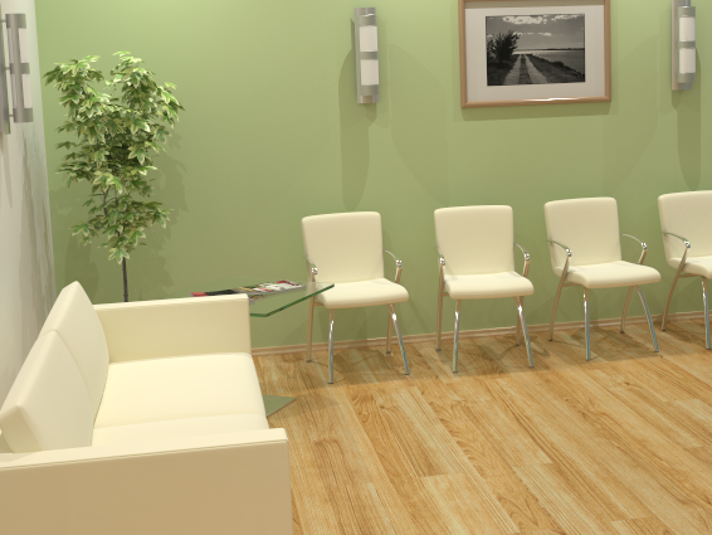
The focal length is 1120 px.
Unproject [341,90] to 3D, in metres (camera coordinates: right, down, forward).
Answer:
(-0.09, -1.09, 6.81)

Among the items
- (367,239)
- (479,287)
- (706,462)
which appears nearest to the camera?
(706,462)

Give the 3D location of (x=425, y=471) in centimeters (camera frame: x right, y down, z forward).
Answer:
(31, 90, 501)

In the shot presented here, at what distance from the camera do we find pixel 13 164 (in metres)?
5.36

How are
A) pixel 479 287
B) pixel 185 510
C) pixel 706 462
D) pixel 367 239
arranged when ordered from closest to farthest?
pixel 185 510
pixel 706 462
pixel 479 287
pixel 367 239

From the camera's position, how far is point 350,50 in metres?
6.77

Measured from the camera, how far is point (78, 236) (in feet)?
22.1

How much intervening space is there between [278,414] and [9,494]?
274 centimetres

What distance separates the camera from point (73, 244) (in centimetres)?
673

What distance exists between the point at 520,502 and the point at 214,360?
1467 millimetres

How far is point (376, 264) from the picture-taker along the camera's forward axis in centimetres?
681

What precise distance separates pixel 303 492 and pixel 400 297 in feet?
5.79

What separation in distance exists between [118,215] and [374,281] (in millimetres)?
1562

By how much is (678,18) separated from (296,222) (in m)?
2.75

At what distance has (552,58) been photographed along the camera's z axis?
22.9 feet

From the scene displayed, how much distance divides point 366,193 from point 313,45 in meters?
0.97

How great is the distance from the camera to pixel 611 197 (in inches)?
283

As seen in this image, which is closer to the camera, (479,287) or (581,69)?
(479,287)

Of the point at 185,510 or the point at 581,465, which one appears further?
the point at 581,465

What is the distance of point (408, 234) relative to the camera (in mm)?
7036

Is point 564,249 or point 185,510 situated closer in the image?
point 185,510

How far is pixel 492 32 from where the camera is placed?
688cm

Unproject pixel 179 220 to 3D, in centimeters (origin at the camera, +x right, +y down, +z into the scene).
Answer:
(-107, -28, 680)
